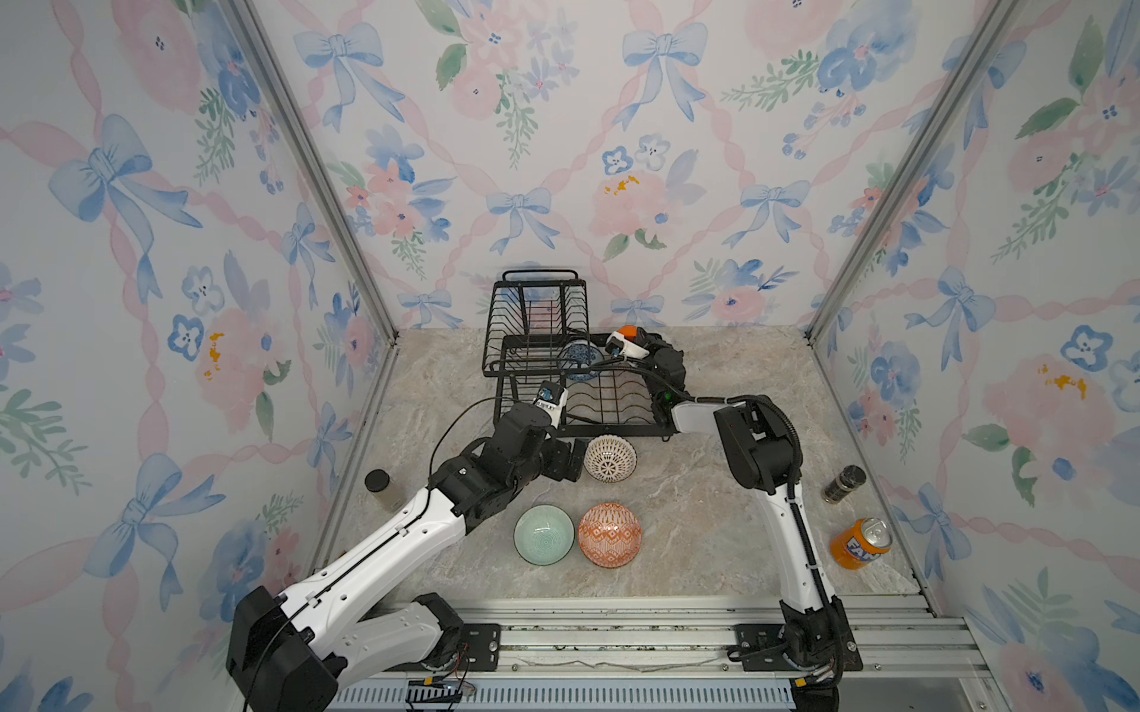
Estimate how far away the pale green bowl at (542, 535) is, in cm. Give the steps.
Real size: about 11.3 cm
Endpoints: (520, 557), (564, 513)
Apparent size = sqrt((564 - 520)^2 + (557 - 513)^2) = 62 px
Focal length: about 440 px
Depth = focal length * real size / apparent size = 440 * 11.3 / 62 = 80.2 cm
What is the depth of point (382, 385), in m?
1.147
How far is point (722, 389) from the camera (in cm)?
111.7
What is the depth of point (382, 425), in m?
1.048
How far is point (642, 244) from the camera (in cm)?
106.0
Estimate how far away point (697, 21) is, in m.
0.740
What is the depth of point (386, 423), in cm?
104.7
